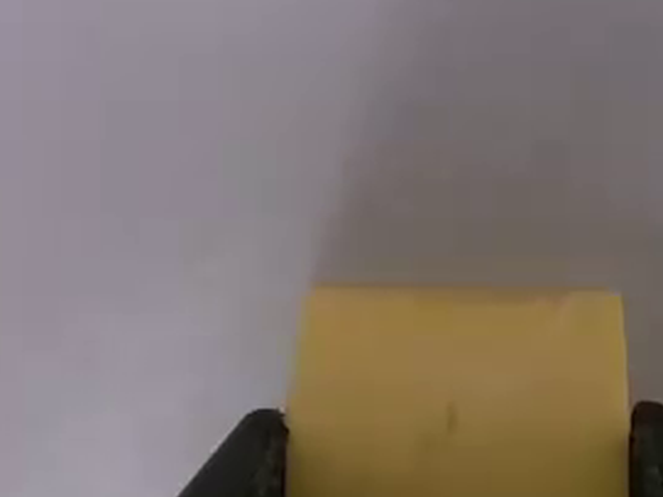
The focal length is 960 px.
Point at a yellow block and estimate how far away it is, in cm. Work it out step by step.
Location: (456, 478)
Opposite edges: (289, 488), (625, 488)
Apparent size = 625 − 289 = 336 px
Physical size ≈ 3.0 cm
Distance from the camera = focal length × physical size ÷ apparent size = 960 × 3.0 ÷ 336 = 8.6 cm
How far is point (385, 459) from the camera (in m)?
0.085
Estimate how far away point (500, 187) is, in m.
0.094
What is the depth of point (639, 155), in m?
0.091
